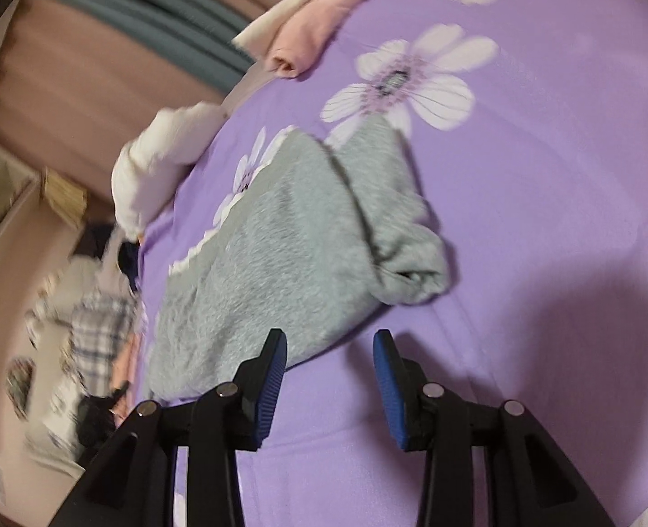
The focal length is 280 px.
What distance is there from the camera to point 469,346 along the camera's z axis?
10.4 cm

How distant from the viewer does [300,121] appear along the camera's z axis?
37.8 cm

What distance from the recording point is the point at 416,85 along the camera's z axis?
21.2cm

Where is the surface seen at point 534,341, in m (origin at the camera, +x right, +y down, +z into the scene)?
(0.083, 0.030, 0.084)

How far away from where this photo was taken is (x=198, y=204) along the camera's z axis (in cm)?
58.5

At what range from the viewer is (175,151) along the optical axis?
0.509 m

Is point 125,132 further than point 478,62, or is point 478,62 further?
point 125,132

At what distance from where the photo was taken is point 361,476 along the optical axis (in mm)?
108

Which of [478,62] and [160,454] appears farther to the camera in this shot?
[478,62]

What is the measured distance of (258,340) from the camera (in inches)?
7.66

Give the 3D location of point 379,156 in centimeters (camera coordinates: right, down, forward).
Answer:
(3.6, -7.0, 16.9)

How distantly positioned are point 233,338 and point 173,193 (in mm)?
588

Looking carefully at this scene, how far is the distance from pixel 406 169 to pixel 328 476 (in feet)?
0.600

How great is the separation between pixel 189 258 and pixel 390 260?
0.364 meters

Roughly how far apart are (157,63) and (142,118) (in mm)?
321

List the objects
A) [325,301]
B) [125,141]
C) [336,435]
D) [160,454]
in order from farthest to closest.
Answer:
[125,141], [325,301], [336,435], [160,454]

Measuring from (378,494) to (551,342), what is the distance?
10.3cm

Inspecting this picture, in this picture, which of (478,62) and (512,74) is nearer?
(512,74)

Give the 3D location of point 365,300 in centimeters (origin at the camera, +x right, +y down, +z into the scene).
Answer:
(2.0, 1.8, 13.5)

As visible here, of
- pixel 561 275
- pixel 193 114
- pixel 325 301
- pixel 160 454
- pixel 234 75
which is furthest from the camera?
pixel 234 75

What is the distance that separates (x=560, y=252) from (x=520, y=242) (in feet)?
0.070

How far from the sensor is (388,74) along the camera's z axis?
261 mm

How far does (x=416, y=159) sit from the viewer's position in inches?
6.94
